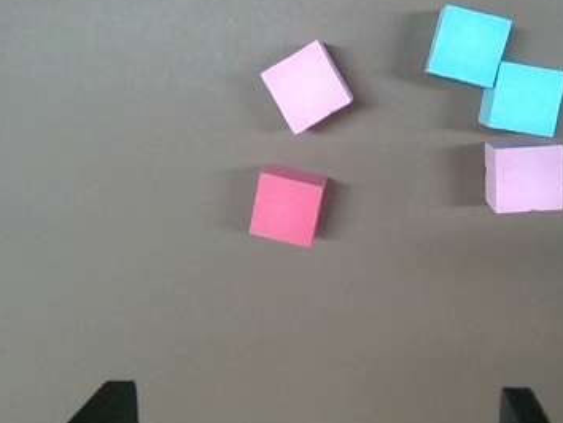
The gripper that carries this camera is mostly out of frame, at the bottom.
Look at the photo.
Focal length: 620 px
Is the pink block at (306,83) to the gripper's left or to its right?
Left for the pink block at (306,83).
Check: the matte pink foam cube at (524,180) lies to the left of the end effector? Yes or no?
No.
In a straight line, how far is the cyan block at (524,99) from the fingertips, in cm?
Something like 43.5 centimeters.
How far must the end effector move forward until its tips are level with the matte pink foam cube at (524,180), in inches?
15.8 inches ahead.
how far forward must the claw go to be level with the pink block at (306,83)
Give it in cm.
39.7 centimeters forward.
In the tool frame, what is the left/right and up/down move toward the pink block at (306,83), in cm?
You'd move 3.7 centimeters left and 11.9 centimeters up.
